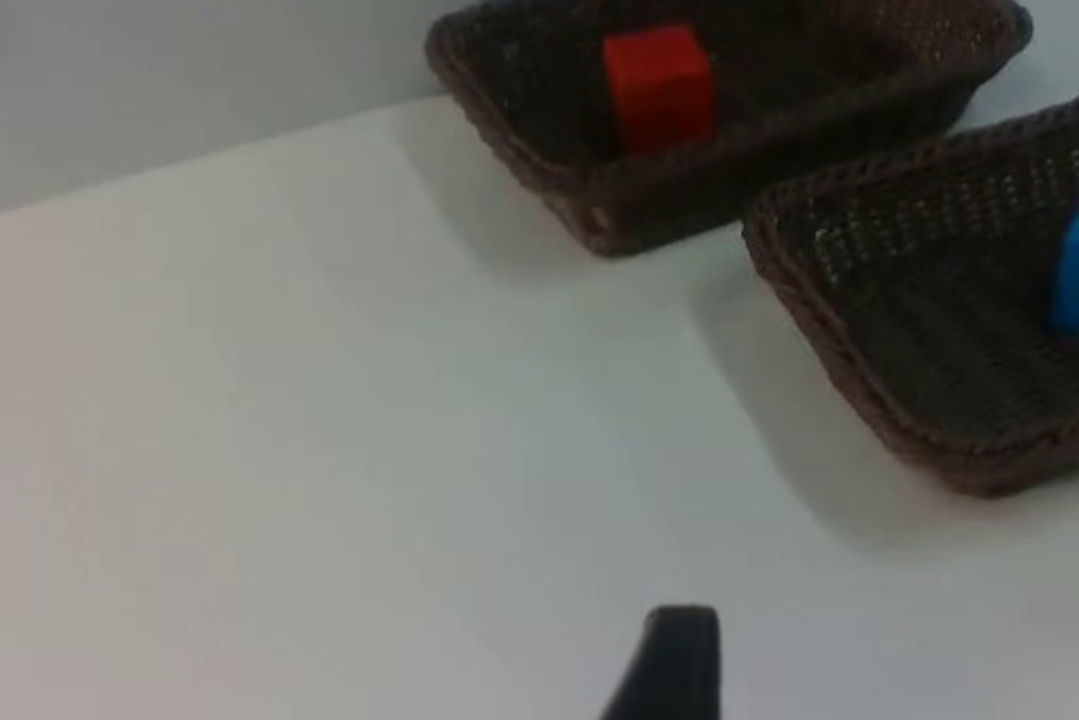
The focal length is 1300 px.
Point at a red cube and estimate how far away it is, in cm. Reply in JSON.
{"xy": [659, 69], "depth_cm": 66.5}
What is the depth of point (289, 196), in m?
0.72
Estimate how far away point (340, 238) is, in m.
0.69
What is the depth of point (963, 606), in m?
0.50
